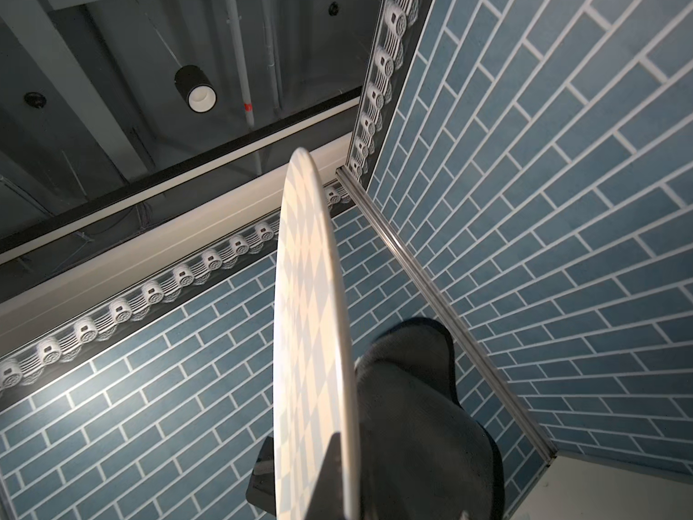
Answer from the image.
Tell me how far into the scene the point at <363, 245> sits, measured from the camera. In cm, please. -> 89.9 centimetres.
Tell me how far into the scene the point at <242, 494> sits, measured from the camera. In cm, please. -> 64.0 centimetres.
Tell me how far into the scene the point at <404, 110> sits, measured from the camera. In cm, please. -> 64.7 centimetres.
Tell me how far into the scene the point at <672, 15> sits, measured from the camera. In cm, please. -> 30.8 centimetres.
